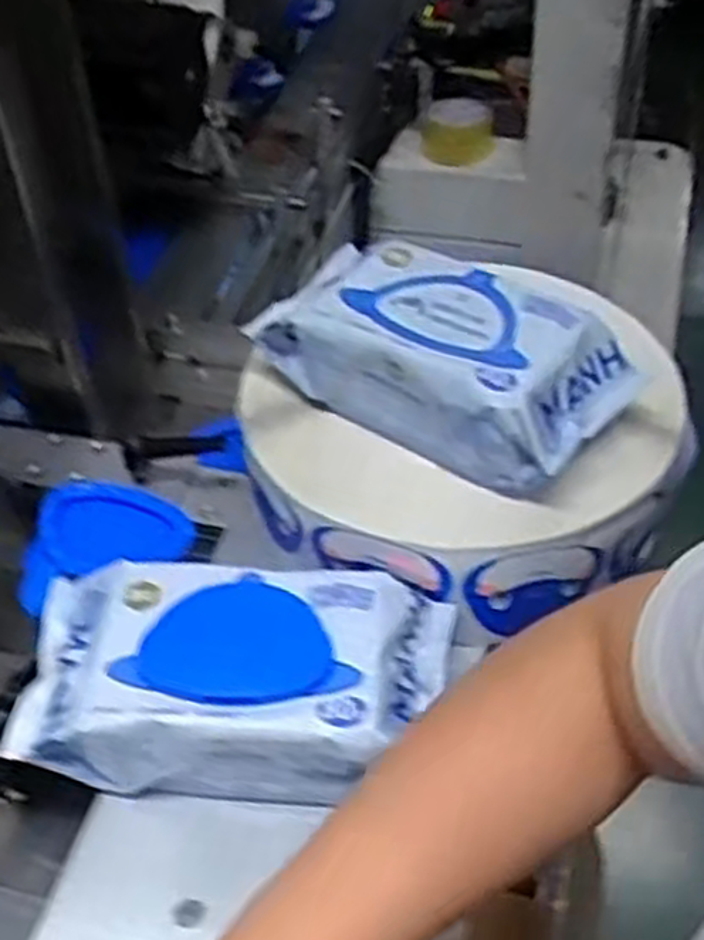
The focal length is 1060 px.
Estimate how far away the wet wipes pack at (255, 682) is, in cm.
56.9
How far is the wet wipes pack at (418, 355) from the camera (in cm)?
64.7
